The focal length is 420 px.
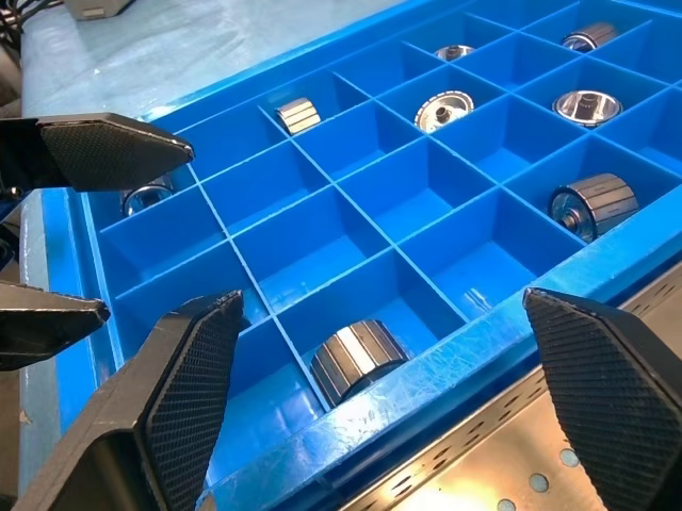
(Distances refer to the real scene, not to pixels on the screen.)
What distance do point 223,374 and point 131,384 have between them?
0.027m

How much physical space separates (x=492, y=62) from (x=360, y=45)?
0.089 metres

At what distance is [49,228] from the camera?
0.197m

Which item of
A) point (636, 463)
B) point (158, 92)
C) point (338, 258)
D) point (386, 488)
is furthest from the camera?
point (158, 92)

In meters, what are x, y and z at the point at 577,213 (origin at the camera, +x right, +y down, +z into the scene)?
(0.109, -0.018, 0.186)

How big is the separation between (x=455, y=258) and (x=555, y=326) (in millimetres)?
118

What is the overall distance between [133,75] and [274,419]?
1.493 feet

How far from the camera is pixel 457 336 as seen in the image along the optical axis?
0.410 ft

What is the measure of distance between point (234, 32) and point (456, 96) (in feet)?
1.227

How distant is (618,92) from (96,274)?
0.953ft

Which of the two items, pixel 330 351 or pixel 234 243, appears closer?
pixel 330 351

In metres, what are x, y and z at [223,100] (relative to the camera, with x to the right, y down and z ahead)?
(-0.067, -0.093, 0.256)

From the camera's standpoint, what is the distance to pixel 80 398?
0.134 meters

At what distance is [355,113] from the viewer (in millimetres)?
252

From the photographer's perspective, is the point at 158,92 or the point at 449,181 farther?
the point at 158,92

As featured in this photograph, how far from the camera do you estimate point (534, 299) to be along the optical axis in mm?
100

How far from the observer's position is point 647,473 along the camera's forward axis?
0.063 meters

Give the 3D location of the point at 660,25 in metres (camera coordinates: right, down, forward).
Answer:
(0.196, -0.136, 0.249)

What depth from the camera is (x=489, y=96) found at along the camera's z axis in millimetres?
248

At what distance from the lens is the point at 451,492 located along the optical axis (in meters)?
0.153

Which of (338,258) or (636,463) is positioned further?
(338,258)

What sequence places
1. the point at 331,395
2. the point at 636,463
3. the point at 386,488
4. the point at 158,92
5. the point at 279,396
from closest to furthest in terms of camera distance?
the point at 636,463 → the point at 386,488 → the point at 331,395 → the point at 279,396 → the point at 158,92

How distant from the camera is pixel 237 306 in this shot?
10.0 cm
